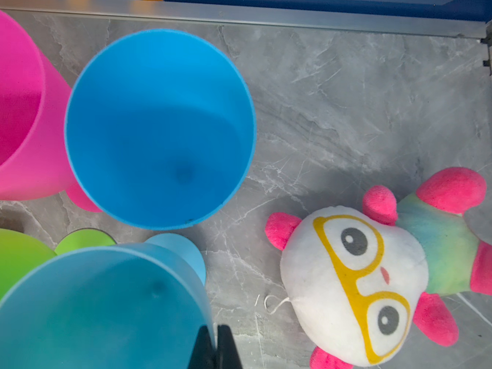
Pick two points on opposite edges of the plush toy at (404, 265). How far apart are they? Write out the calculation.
Physical size: about 18.1 cm
Opposite edges: (291, 302), (481, 240)
Apparent size = sqrt((481 - 291)^2 + (302 - 240)^2) = 200 px
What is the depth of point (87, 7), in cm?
30.5
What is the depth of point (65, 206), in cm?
26.4
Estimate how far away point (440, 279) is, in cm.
20.7
